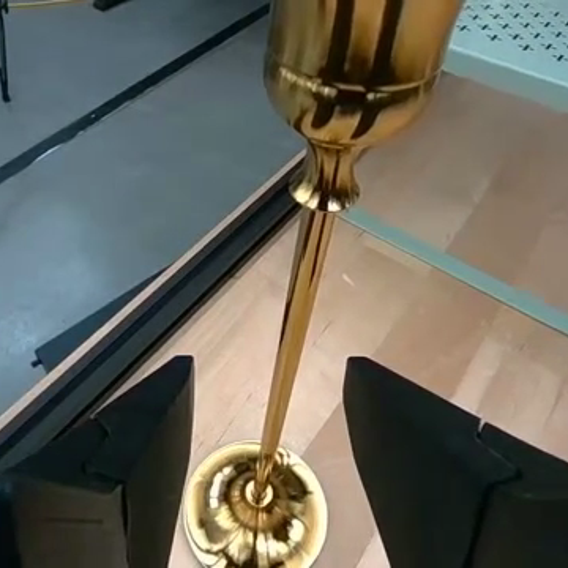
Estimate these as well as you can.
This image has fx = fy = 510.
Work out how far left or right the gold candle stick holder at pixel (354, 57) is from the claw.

0.6cm right

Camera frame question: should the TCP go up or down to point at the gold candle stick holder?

up

